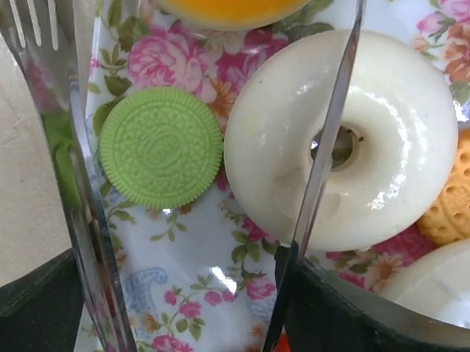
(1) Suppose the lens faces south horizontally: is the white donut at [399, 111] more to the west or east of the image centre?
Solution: West
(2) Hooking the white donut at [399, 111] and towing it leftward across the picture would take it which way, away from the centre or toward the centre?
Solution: Toward the centre
